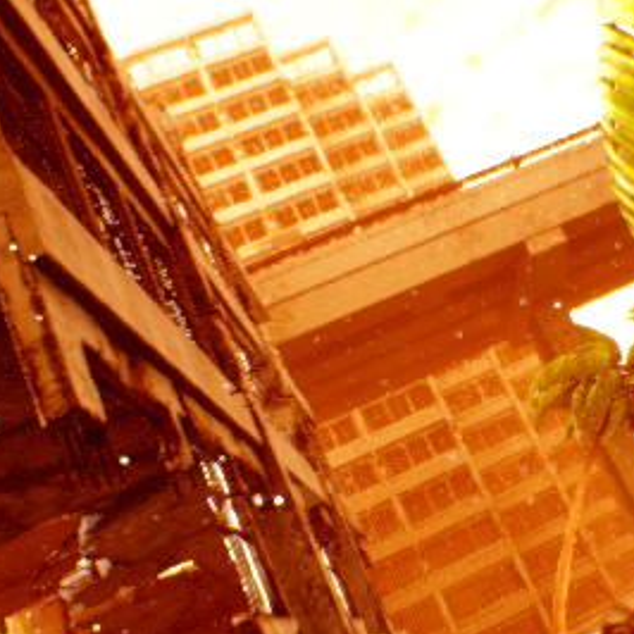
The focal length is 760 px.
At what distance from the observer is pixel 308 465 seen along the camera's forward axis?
12594 mm

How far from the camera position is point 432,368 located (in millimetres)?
39907

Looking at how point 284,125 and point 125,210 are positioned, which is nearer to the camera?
point 125,210

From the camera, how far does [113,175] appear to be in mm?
8376

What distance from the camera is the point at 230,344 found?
9.58 m

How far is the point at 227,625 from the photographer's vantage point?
18.3 m

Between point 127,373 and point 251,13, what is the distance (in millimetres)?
57761

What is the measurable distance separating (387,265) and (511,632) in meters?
36.1

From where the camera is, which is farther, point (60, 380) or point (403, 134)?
point (403, 134)

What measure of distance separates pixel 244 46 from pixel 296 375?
32569 millimetres

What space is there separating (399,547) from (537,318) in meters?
17.0

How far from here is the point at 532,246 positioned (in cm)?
2998

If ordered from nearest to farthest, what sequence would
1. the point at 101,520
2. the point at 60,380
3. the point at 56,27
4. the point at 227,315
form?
the point at 60,380 → the point at 101,520 → the point at 56,27 → the point at 227,315

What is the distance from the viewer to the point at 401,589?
42100 mm

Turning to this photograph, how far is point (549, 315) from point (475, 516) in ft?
51.6

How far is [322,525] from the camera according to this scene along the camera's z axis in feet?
40.6

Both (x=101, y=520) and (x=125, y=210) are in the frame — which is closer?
(x=125, y=210)

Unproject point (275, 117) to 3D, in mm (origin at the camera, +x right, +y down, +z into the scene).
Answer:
(-2224, -13358, 55124)

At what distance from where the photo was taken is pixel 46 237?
4.57m

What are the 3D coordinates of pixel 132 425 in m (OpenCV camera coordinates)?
(-1.65, 1.06, 7.69)

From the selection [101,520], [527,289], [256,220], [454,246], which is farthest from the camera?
[256,220]

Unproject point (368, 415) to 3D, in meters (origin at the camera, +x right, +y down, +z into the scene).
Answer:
(3.64, 6.59, 50.20)

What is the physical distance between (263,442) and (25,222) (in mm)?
4799
